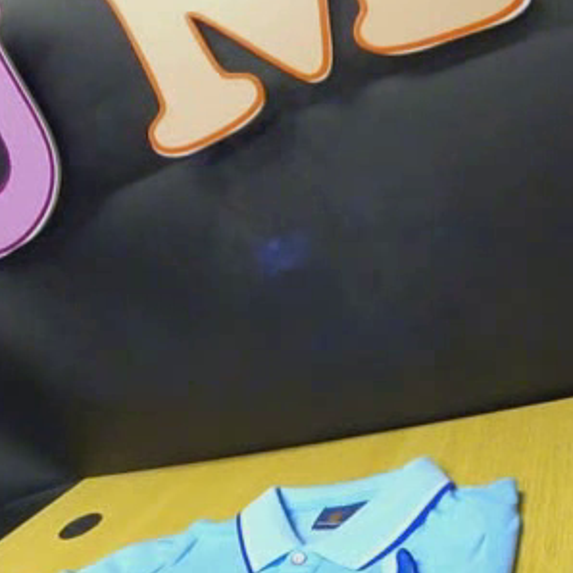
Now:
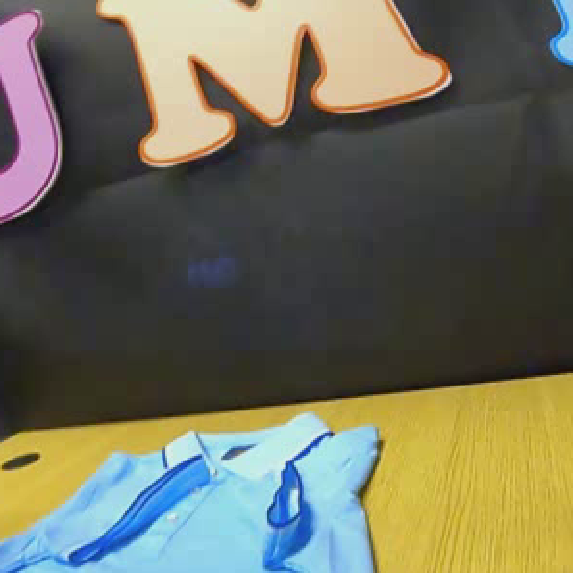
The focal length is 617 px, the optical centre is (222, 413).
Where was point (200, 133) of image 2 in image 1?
[222, 106]
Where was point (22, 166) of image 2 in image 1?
[18, 181]
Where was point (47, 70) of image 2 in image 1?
[19, 64]
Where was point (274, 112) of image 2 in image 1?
[310, 65]
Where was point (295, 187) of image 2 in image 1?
[357, 158]
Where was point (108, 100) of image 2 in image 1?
[100, 87]
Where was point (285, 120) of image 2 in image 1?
[327, 73]
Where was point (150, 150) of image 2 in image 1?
[164, 138]
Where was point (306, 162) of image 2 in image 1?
[365, 124]
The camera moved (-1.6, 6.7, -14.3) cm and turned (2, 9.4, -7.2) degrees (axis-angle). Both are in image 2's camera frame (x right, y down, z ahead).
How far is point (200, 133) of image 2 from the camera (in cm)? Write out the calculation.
In image 1: (222, 106)
Lens distortion: too large to triangulate
Estimated depth ≈ 61.9 cm
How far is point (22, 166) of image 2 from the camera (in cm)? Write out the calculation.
In image 1: (18, 181)
Lens distortion: too large to triangulate
Estimated depth ≈ 69.5 cm
